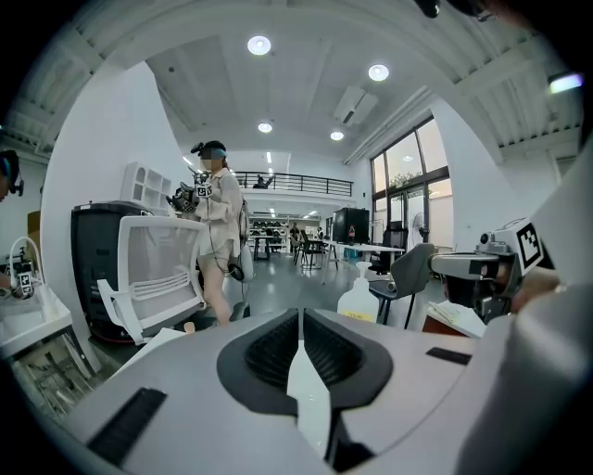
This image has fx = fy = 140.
What's the distance to the bottle located at (360, 300) from the camera position?
[A] 0.15 m
[B] 0.30 m
[B] 0.30 m
Find the difference in distance from the camera, point (392, 142) versus point (345, 287).
[A] 1.69 m
[B] 3.12 m
[A] 1.69 m
How far away from the viewer does point (313, 135) sit?
[A] 5.15 m
[B] 10.01 m
[C] 19.47 m
[A] 5.15 m
For this image, is point (425, 284) less than 1.8 m away from the camera?
[A] Yes
[B] No
[A] Yes
